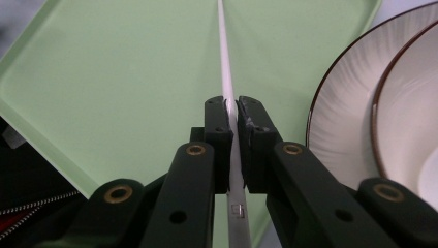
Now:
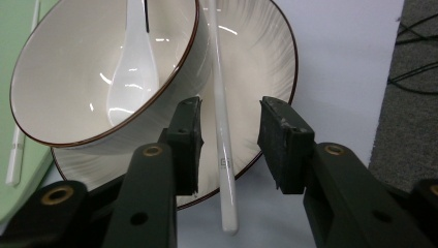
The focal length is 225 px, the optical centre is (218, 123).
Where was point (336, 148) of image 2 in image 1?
on the gripper
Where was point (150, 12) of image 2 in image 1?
out of view
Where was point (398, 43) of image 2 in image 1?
out of view
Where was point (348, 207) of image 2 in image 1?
on the gripper
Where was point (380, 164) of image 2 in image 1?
out of view
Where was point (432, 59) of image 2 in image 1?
out of view
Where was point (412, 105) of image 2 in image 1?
out of view
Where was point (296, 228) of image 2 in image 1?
out of view
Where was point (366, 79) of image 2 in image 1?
out of view
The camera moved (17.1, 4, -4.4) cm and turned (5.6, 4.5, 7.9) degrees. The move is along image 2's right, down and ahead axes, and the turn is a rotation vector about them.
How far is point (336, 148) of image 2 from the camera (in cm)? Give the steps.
Match in image 1: it moves with the camera, so can't triangulate
Estimated depth ≈ 7.6 cm
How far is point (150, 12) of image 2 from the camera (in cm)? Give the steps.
Match in image 1: out of view, so can't triangulate
Estimated depth ≈ 13.8 cm
